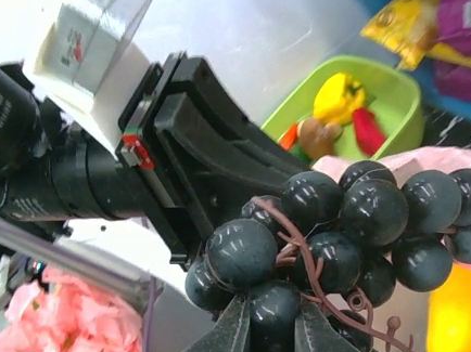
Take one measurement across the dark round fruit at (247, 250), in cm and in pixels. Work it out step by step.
Actual size ≈ 2.0 cm
Endpoints: (209, 266), (275, 239)
Size in pixels = √((275 - 209)² + (266 - 239)²) = 71 px
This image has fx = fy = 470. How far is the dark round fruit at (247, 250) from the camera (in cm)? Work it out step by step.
Distance from the camera = focal length × actual size / size in pixels = 470 × 2.0 / 71 = 13.2 cm
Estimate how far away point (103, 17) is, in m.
0.176
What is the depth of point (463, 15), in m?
0.470
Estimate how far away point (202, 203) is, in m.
0.241
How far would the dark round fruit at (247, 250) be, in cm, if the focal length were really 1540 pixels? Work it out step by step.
Distance from the camera = focal length × actual size / size in pixels = 1540 × 2.0 / 71 = 43.4 cm
